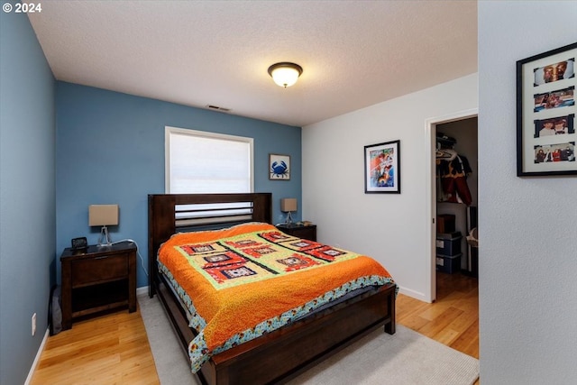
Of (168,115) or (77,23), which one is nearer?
(77,23)

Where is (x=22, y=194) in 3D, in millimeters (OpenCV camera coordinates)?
(-1767, 12, 1702)

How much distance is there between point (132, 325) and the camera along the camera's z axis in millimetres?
2547

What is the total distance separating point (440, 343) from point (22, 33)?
12.9ft

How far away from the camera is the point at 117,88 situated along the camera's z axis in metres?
3.04

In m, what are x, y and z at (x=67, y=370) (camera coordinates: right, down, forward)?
(-1.66, 1.33, 1.92)

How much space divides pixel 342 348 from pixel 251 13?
8.42ft

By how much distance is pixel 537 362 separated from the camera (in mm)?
921

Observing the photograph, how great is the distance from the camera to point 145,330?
97.0 inches

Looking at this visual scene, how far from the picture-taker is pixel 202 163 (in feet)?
12.3

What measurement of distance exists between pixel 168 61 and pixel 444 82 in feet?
9.61

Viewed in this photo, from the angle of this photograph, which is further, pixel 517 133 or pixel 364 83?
pixel 364 83

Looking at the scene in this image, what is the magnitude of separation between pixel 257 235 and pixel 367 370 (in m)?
2.04

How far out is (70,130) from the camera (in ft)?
9.47

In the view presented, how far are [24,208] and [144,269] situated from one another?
180 centimetres

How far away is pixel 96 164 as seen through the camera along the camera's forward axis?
3.03 m

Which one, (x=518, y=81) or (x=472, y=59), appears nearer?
(x=518, y=81)

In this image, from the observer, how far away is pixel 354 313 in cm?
213

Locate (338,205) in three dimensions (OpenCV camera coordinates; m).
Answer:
(0.82, 0.21, 4.19)

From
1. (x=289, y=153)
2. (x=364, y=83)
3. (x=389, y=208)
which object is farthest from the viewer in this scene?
(x=289, y=153)

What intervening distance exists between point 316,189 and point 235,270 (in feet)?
9.04

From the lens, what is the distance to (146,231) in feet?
10.9

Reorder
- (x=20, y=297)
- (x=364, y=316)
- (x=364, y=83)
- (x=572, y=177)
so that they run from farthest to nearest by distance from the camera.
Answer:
(x=364, y=83)
(x=364, y=316)
(x=20, y=297)
(x=572, y=177)
